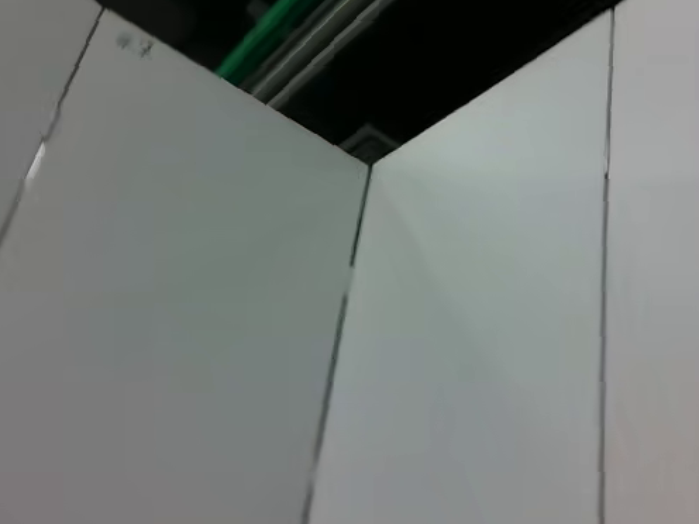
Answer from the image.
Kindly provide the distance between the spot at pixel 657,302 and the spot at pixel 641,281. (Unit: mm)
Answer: 26
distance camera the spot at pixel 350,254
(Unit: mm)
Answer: 1066
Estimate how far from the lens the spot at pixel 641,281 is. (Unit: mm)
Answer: 662
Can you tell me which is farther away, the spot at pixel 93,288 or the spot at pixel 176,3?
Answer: spot at pixel 176,3
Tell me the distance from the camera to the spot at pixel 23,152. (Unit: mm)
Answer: 867
